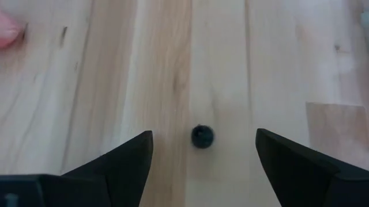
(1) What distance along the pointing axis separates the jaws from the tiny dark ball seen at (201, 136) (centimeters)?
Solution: 1.2 centimeters
